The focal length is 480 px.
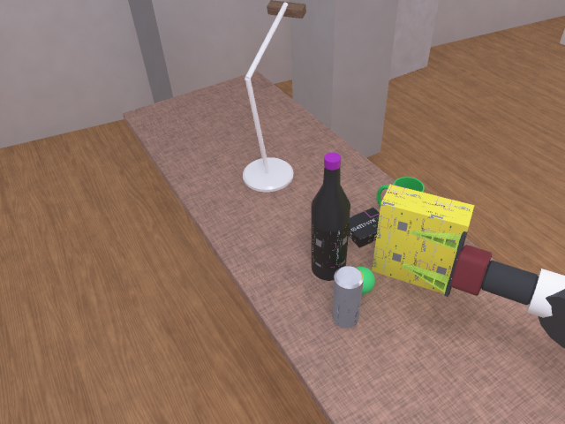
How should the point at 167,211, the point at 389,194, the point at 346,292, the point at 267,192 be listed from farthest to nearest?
the point at 167,211, the point at 267,192, the point at 389,194, the point at 346,292

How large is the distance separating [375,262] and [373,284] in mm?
60

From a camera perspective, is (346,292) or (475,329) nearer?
(346,292)

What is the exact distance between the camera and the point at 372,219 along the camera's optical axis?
1115 millimetres

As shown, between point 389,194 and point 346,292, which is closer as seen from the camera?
point 346,292

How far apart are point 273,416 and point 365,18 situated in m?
1.652

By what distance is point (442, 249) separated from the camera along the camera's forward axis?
0.910 metres

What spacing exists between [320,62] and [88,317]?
1514 mm

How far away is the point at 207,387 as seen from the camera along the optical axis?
5.618 feet

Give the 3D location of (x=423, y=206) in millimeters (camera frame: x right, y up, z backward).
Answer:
(263, 11, -891)

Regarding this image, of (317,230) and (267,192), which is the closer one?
(317,230)

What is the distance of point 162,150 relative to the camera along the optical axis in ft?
4.602

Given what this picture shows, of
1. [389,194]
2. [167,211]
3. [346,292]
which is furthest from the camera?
[167,211]

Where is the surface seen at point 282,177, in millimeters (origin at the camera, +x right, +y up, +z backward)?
(-1, 90, -1258)

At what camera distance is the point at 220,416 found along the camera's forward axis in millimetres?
1633

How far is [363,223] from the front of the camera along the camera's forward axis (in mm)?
1106

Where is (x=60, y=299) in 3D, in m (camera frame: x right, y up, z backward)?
(-0.945, -0.370, -2.030)

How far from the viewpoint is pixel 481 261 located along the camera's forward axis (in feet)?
2.305

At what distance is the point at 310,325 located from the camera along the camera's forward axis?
37.25 inches

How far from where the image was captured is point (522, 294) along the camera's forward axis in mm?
683

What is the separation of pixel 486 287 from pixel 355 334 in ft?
0.983

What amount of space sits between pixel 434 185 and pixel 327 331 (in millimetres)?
1718

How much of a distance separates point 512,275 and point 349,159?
0.700m
